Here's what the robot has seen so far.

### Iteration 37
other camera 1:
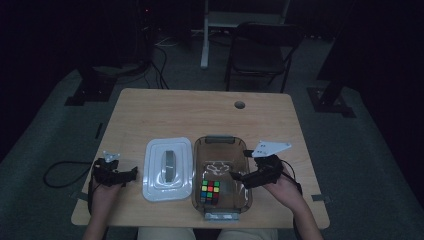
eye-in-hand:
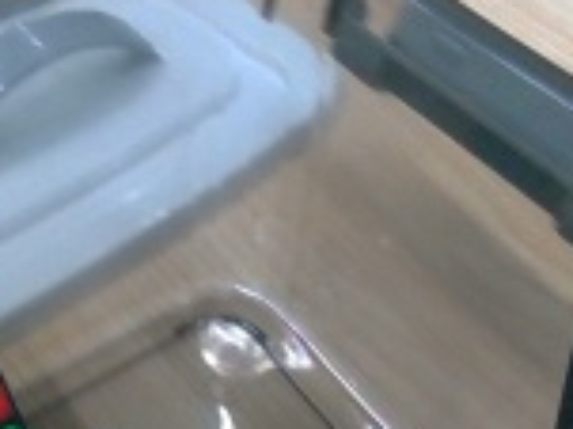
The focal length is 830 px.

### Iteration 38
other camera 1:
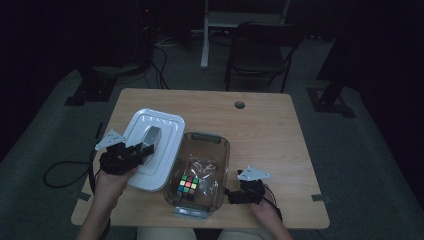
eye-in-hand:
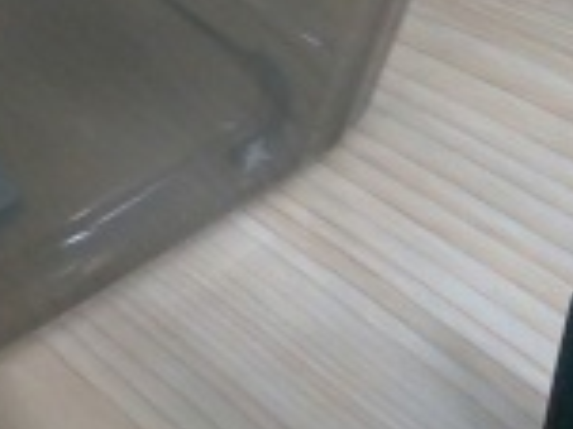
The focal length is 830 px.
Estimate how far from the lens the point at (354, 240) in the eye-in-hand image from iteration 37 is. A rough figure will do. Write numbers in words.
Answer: Three hundred twenty-two millimetres
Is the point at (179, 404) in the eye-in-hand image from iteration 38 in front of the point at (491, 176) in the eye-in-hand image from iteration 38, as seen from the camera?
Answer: Yes
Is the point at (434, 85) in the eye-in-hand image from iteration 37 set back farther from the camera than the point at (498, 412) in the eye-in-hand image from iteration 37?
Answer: No
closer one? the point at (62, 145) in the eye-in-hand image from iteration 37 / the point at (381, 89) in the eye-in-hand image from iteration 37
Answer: The point at (381, 89) in the eye-in-hand image from iteration 37
